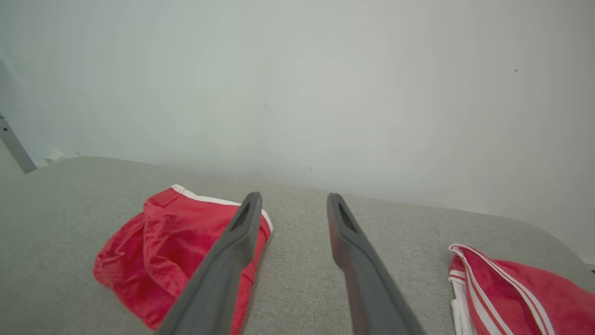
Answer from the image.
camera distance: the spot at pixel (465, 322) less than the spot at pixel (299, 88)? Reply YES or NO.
YES
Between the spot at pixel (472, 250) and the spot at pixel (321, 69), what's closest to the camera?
the spot at pixel (472, 250)
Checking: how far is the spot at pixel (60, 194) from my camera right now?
~38.7 cm
